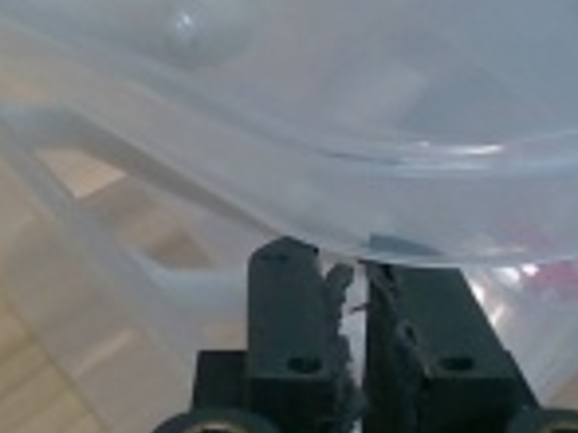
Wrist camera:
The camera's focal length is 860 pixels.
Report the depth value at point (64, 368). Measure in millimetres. 256
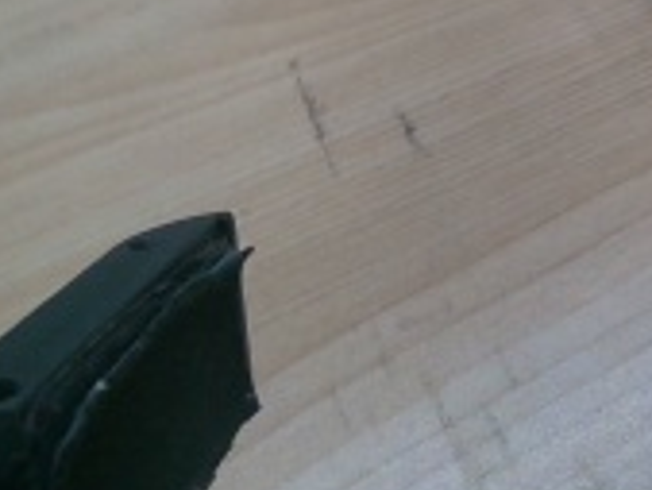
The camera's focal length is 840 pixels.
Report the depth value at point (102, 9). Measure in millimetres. 266
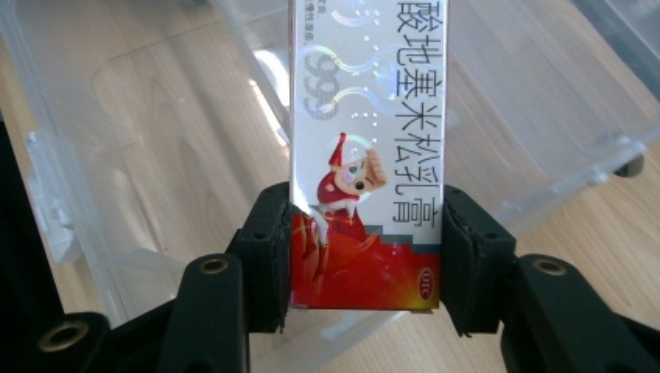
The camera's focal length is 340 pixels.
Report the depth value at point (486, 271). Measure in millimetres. 72
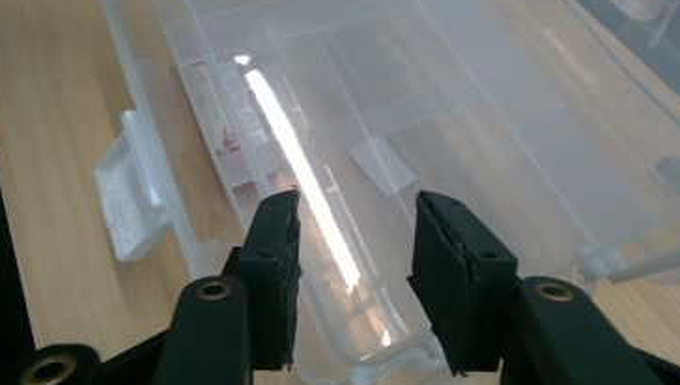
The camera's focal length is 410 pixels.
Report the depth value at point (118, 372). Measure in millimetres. 63
